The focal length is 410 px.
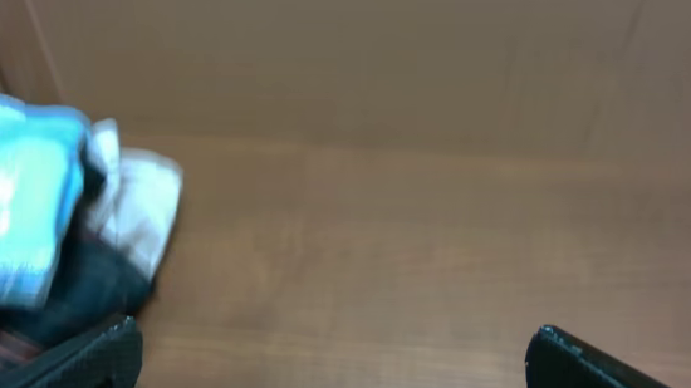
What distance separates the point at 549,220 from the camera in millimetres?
484

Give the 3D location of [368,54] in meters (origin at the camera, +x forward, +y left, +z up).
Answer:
(0.569, -0.032, 0.194)

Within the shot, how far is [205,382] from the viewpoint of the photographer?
28.3 centimetres

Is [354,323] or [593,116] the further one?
[593,116]

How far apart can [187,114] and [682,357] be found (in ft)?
2.124

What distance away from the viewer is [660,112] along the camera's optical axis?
0.603 meters

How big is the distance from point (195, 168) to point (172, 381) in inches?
12.30

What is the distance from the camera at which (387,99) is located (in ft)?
1.984

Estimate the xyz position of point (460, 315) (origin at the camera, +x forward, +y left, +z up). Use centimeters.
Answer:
(35.1, -9.9, -10.5)

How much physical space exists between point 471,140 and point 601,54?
0.202 metres

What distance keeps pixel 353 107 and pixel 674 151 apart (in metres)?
0.502

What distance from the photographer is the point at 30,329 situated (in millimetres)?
208

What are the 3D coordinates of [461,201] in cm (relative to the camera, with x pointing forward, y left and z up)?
(50.8, -14.4, -0.9)

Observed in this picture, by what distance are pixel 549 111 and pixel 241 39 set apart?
0.457 meters

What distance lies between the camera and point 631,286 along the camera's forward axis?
1.294 ft

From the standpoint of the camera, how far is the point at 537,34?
54.8cm

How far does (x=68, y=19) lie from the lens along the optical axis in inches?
21.81

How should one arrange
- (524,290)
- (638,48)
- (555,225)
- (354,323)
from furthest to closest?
1. (638,48)
2. (555,225)
3. (524,290)
4. (354,323)

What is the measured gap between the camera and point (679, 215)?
0.510 metres

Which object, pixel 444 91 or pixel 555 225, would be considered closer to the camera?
pixel 555 225

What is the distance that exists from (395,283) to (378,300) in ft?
0.096

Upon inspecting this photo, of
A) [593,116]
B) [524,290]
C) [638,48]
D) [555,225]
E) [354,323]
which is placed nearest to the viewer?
[354,323]
